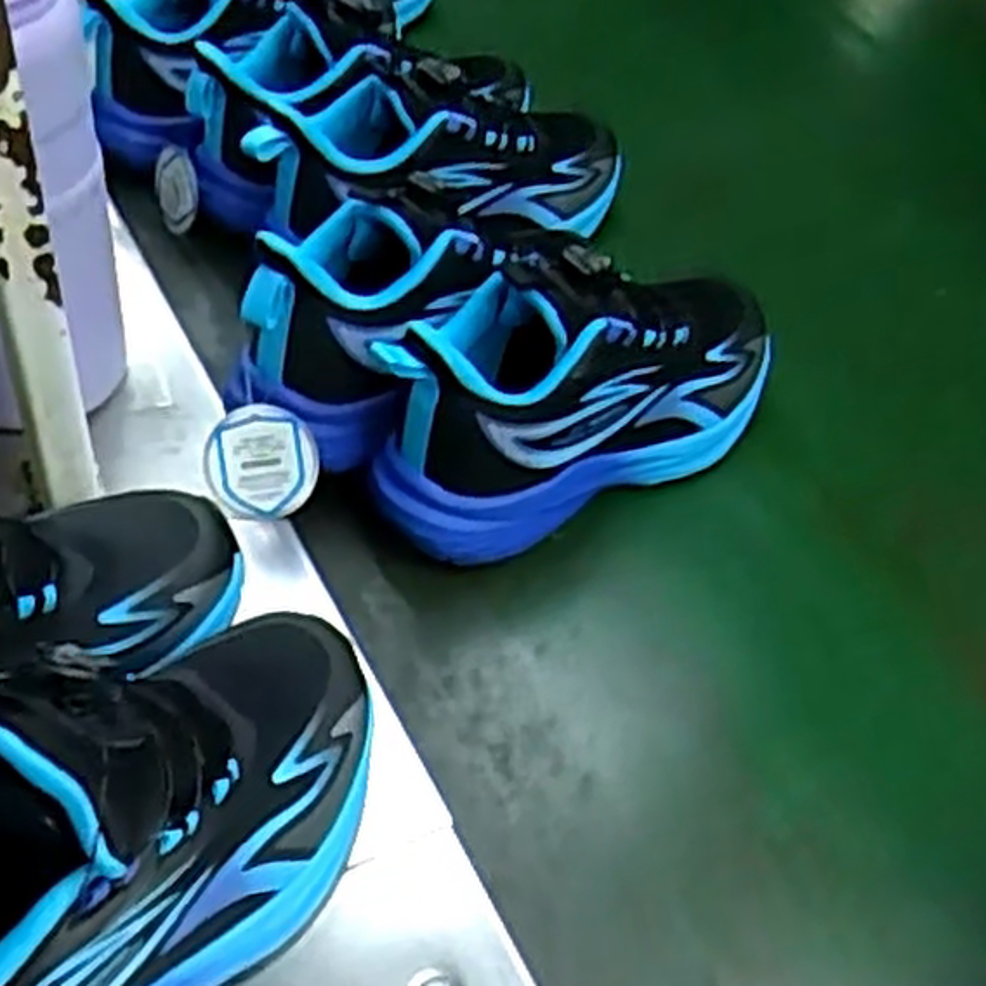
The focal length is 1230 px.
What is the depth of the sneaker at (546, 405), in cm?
56.3
